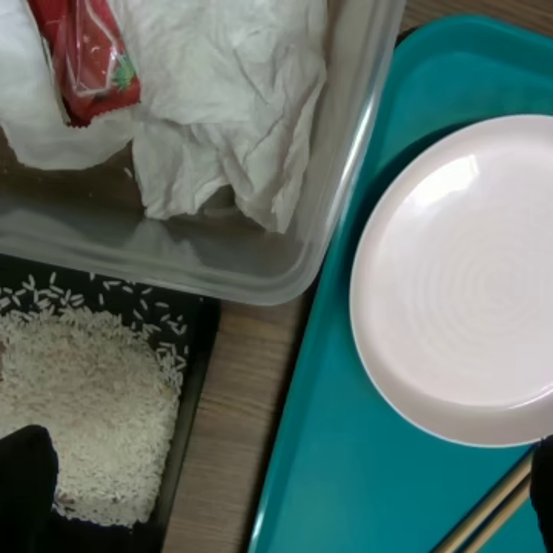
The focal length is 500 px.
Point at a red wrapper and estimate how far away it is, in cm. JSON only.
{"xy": [96, 74], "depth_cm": 21.7}
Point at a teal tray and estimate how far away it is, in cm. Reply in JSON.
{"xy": [372, 486], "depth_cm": 31.2}
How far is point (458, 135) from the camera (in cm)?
26.1
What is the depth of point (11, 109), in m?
0.233
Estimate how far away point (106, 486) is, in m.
0.291
